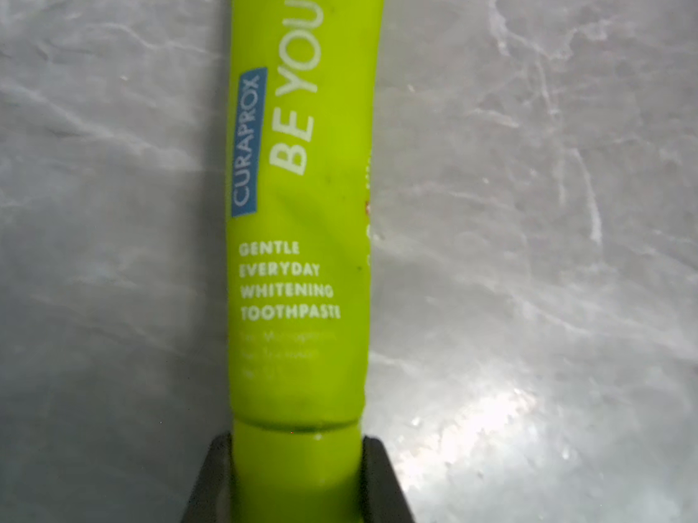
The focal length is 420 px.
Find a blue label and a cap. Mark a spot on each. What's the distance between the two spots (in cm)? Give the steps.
Blue label: pixel (252, 84), depth ≈ 9.6 cm
Cap: pixel (297, 494), depth ≈ 8.1 cm
Offset in the image plane ≈ 8.0 cm
Depth offset = 9.6 − 8.1 = 1.5 cm
Total distance = √(offset in the image plane² + depth offset²) = √(8.0² + 1.5²) = 8.1 cm
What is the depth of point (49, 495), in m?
0.095
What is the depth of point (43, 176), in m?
0.104
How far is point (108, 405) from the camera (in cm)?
9.9
